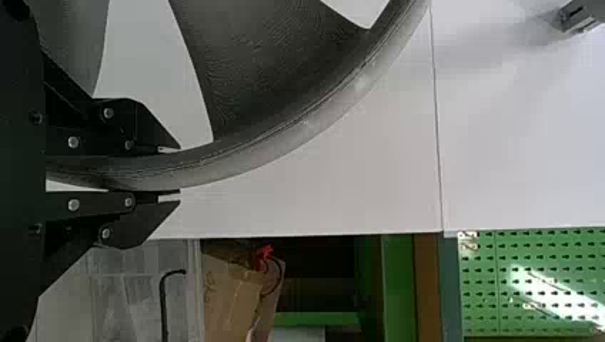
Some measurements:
Out of the spot at (558, 191) and the wheel at (264, 79), the one further from the camera is the spot at (558, 191).
Out of the spot at (568, 297) and the spot at (112, 295), the one further from the camera is the spot at (568, 297).
Out of the spot at (131, 287) and the spot at (464, 17), the one further from the camera is the spot at (131, 287).
Out of the spot at (92, 173) and the spot at (455, 173), the one further from the camera is the spot at (455, 173).
The wheel at (264, 79) and the spot at (568, 297) are one hundred sixty-six centimetres apart.
